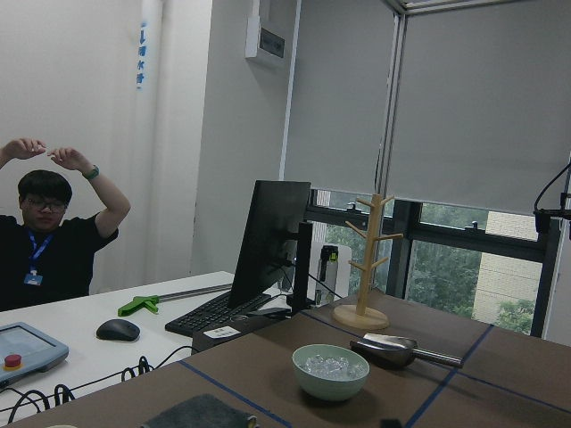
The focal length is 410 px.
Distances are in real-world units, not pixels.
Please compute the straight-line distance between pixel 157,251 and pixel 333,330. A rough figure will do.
About 1.9m, straight-line.
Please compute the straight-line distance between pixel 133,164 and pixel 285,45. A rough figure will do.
About 1.3m, straight-line.
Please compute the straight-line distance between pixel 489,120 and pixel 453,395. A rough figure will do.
About 1.9m, straight-line.
